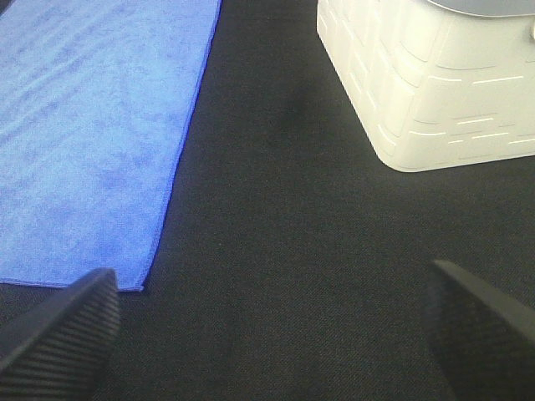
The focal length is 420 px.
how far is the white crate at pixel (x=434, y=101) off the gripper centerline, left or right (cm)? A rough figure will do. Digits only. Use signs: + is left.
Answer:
-14
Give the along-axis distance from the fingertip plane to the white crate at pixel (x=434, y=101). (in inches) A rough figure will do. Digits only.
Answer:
10
